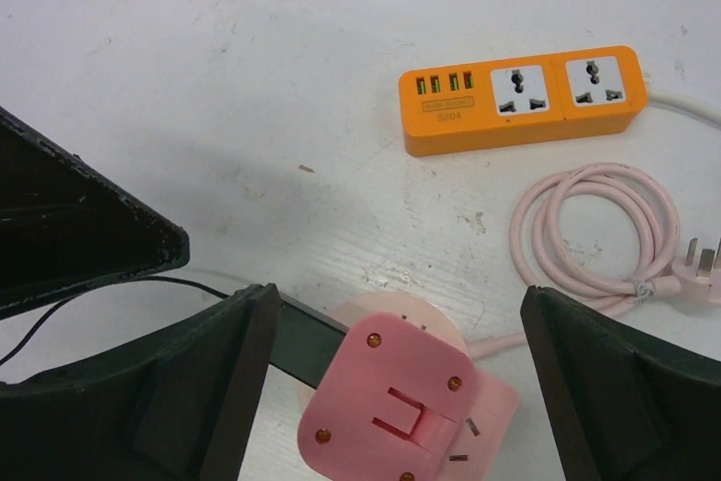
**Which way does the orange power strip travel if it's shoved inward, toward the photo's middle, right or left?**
Left.

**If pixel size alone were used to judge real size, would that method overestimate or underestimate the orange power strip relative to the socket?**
Underestimate.

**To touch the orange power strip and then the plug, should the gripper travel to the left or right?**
Left.

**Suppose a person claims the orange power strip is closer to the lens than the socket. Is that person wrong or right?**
Wrong.

